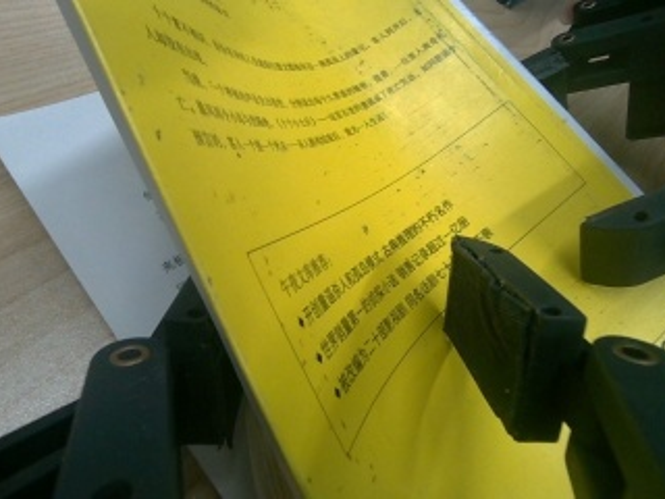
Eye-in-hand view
Q: Work out how far the white sheet near (86, 223) is from the camera's viewpoint.
(A) 17.7 in
(B) 2.2 in
(C) 8.9 in
(D) 4.4 in
A: (D) 4.4 in
Q: Looking at this photo, what's the depth of the yellow cover near (352, 156)?
(A) 2.4 in
(B) 4.1 in
(C) 1.4 in
A: (B) 4.1 in
Q: Find the distance between the spot at pixel (240, 65) and the camera.
(A) 5.9 in
(B) 3.7 in
A: (B) 3.7 in
Q: Which of the spot at pixel (653, 219) and the spot at pixel (161, 77) is the camera farther from?
(A) the spot at pixel (653, 219)
(B) the spot at pixel (161, 77)
A: (A) the spot at pixel (653, 219)
